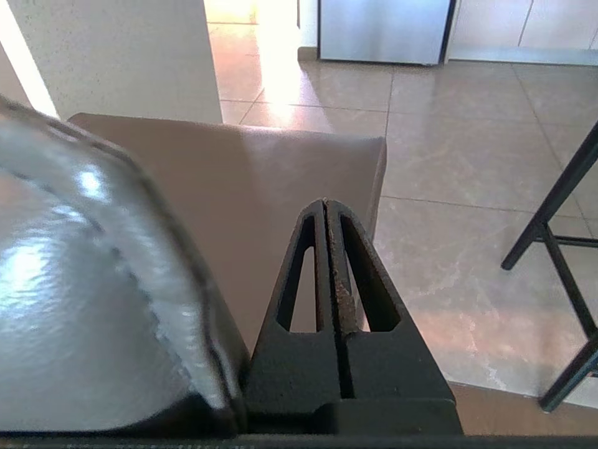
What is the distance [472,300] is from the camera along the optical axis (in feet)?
3.28

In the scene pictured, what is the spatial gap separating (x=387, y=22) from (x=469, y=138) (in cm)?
83.1

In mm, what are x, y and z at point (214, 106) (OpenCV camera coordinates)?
(-249, -346, 1181)

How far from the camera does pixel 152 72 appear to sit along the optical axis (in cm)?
85.6

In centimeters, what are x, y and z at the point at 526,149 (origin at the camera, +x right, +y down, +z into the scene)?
(85.6, -28.2, 151.9)

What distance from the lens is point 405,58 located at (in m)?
2.10

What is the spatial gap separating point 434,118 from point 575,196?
24.79 inches

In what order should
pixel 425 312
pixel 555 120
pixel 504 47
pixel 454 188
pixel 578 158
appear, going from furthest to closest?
pixel 504 47 > pixel 555 120 > pixel 454 188 > pixel 425 312 > pixel 578 158

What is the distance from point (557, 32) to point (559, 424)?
6.380 ft

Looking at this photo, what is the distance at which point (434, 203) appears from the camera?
1.29 m

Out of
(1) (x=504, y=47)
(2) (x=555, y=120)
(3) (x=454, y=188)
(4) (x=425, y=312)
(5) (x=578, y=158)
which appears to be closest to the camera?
(5) (x=578, y=158)

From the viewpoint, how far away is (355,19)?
6.708 feet

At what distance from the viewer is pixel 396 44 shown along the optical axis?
206.9 cm

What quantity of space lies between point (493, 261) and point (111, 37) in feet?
3.42

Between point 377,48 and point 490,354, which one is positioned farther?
point 377,48

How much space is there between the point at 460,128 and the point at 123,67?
1.33 m

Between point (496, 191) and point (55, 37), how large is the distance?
126.7 cm

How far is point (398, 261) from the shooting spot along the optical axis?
1.10 metres

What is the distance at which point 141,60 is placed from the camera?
2.659 feet

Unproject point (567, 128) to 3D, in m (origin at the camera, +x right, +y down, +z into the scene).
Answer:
(1.078, -0.384, 1.624)

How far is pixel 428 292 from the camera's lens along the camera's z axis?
102.2 centimetres

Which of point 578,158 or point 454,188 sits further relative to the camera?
point 454,188

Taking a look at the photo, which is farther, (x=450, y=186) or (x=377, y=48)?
(x=377, y=48)
